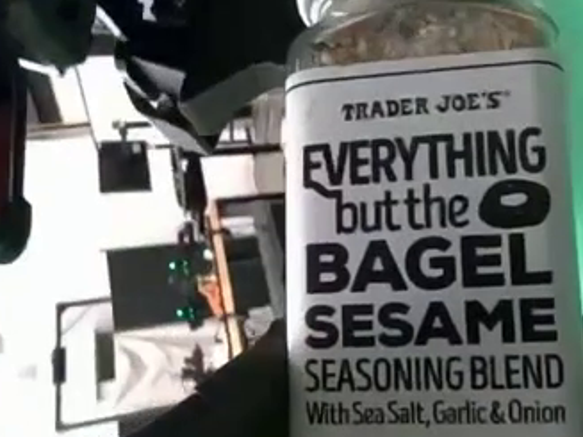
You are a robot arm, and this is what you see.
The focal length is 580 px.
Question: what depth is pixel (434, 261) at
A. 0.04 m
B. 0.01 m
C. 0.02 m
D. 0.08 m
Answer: D.

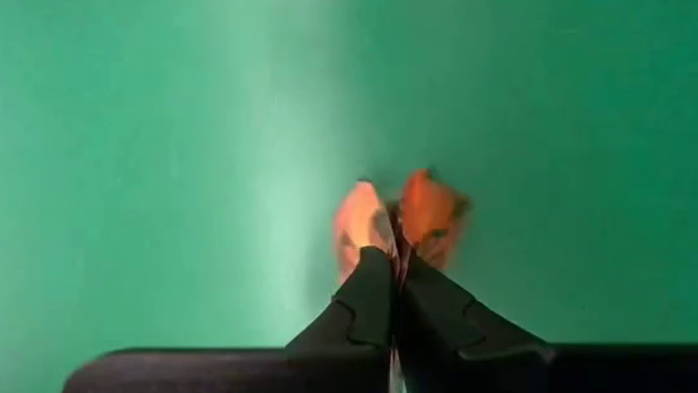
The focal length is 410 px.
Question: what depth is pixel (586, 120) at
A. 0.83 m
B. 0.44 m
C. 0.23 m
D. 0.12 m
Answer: C.

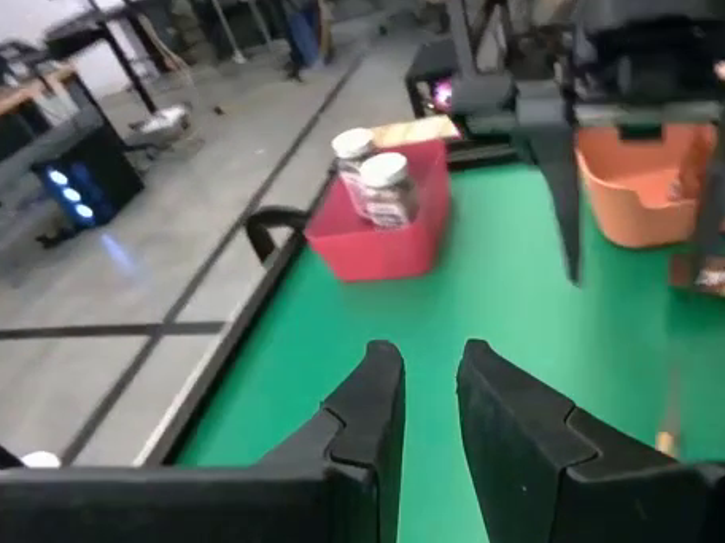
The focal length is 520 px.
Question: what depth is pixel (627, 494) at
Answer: 0.04 m

